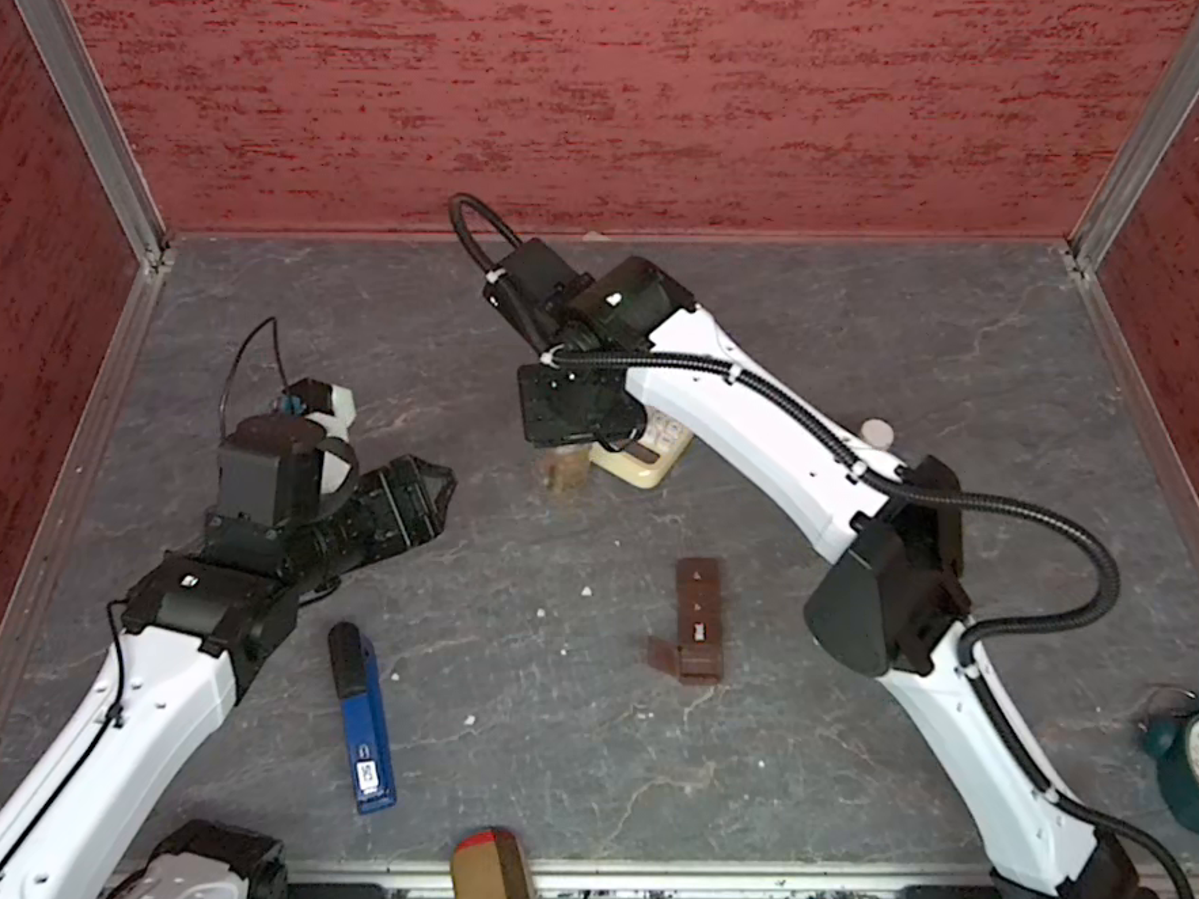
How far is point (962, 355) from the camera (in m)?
1.132
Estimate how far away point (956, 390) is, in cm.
110.4
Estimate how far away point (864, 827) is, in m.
0.817
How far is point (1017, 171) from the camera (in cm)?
118.5
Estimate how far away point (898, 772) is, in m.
0.843
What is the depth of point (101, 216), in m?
1.181
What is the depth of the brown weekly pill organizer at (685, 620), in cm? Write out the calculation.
Edge pixels: (685, 558), (685, 683)
True size ≈ 11.4 cm
Size in pixels = 683 - 558 = 125 px
Focal length ≈ 980 px
Depth = focal length · true size / size in pixels = 980 · 11.4 / 125 = 89.4 cm
